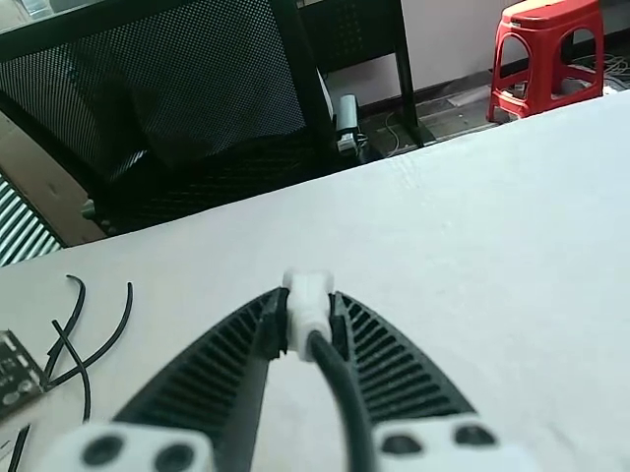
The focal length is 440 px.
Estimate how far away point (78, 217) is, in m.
1.14
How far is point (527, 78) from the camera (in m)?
1.80
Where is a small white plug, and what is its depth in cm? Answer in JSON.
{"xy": [306, 307], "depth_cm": 12.2}
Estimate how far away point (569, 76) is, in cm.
187.4
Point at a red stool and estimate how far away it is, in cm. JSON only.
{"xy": [545, 45], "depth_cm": 151.8}
